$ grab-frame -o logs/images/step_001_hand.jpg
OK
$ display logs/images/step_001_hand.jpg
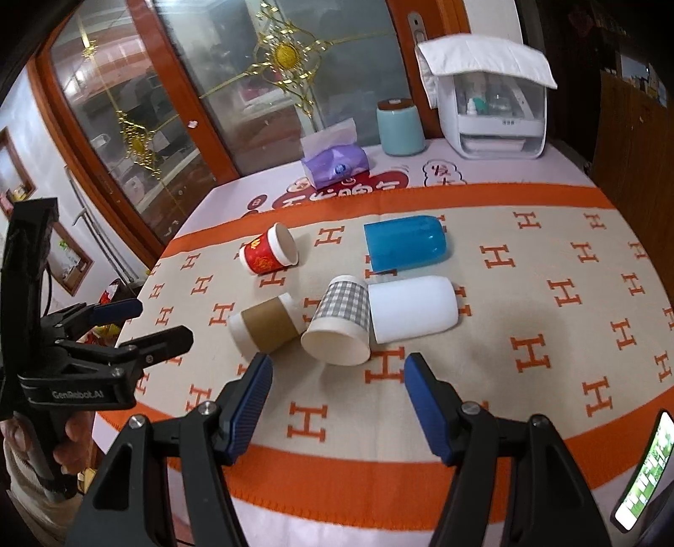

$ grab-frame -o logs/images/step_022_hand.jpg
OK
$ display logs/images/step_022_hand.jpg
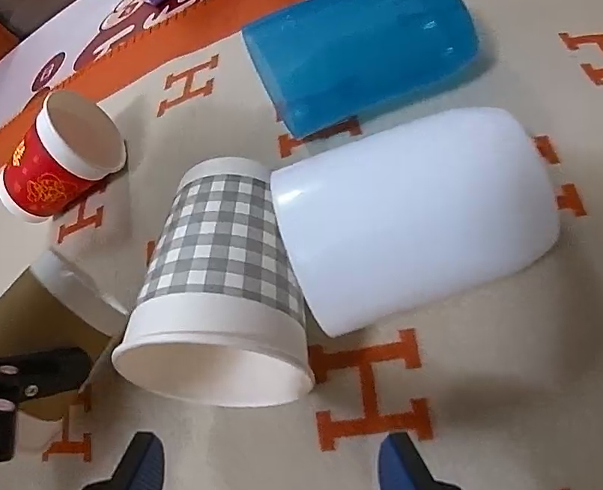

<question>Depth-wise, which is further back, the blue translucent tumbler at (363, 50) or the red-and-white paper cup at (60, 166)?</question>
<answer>The red-and-white paper cup.</answer>
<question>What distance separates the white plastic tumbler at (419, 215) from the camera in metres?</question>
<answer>0.140 m.</answer>
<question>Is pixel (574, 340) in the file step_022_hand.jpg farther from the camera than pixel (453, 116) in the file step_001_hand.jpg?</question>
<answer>No.</answer>
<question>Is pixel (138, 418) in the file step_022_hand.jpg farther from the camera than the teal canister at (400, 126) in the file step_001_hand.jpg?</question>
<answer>No.</answer>
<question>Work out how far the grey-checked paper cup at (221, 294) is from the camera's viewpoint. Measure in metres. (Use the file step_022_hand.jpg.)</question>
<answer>0.139 m.</answer>
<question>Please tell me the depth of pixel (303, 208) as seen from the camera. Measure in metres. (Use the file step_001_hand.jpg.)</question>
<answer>0.513 m.</answer>
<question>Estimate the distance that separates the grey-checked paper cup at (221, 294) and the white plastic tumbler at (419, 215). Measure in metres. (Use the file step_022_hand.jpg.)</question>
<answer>0.066 m.</answer>
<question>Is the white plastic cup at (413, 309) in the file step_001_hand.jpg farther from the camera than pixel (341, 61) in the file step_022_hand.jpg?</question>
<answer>Yes.</answer>
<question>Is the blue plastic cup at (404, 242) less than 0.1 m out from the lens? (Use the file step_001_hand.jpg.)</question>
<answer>No.</answer>
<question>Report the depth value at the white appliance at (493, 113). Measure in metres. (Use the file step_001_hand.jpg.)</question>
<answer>0.375 m.</answer>
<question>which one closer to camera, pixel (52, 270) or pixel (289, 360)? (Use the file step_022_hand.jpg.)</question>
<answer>Pixel (289, 360).</answer>
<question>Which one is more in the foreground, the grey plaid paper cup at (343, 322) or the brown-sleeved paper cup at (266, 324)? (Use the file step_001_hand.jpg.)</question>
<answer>The grey plaid paper cup.</answer>
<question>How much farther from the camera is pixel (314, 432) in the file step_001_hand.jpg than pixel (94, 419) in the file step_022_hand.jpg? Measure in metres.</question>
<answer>0.034 m.</answer>
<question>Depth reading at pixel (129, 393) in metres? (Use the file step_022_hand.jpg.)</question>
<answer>0.212 m.</answer>
